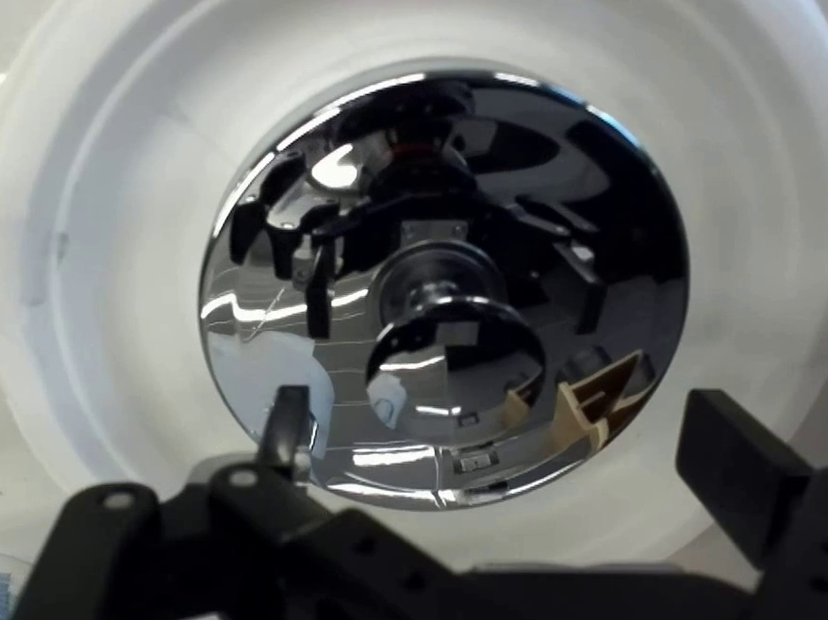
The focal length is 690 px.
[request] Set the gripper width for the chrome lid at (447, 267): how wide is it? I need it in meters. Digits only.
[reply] 0.13
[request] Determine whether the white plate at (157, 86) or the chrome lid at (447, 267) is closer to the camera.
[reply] white plate
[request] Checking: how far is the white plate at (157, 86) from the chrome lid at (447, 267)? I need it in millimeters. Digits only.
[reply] 82
